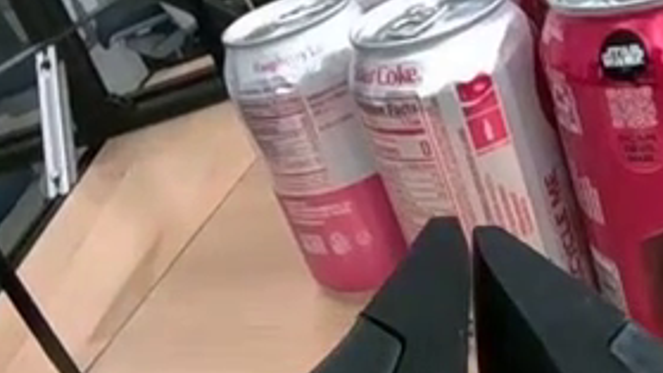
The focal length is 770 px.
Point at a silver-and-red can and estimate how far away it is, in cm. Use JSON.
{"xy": [447, 93], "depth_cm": 23.1}
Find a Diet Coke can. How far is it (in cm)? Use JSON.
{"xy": [288, 58], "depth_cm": 28.6}
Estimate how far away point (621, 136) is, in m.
0.219
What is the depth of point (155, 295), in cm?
39.2
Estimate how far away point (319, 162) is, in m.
0.300
